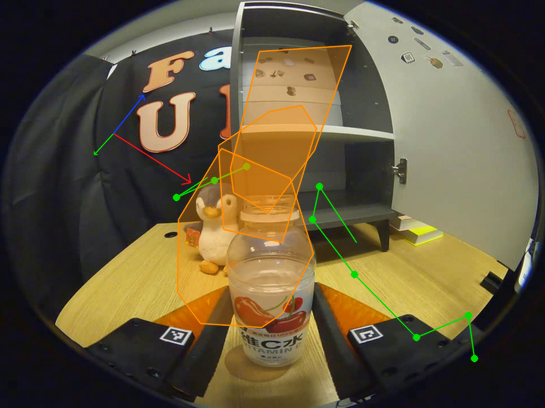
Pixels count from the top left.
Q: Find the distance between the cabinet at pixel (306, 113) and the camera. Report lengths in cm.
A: About 55.7 centimetres
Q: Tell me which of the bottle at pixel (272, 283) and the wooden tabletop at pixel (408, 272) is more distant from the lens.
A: The wooden tabletop
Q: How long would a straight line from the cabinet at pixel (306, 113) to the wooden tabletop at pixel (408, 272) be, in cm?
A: About 63.0 centimetres
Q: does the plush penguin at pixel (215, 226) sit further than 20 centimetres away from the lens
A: Yes
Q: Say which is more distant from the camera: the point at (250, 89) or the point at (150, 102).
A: The point at (150, 102)
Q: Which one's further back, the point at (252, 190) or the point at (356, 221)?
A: The point at (252, 190)
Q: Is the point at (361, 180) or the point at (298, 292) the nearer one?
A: The point at (298, 292)
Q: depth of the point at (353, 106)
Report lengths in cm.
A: About 48.3 centimetres
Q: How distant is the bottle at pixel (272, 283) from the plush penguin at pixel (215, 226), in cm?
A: About 31.8 centimetres
